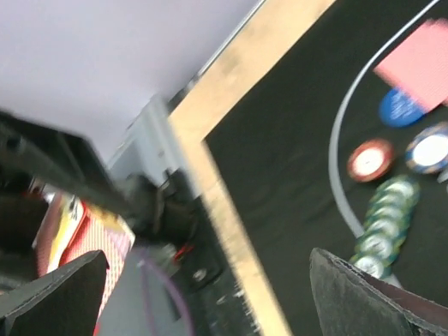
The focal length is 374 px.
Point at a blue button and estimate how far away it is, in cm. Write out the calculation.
Location: (400, 107)
Endpoints: (387, 125), (410, 98)
Apparent span = √((410 − 387)² + (125 − 98)²) = 35 px
Real span ≈ 3.5 cm
Distance = focal length × real span / apparent span = 374 × 3.5 / 35 = 37.4 cm
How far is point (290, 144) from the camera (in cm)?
48.4
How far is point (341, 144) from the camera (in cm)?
43.2
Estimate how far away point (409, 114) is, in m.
0.381
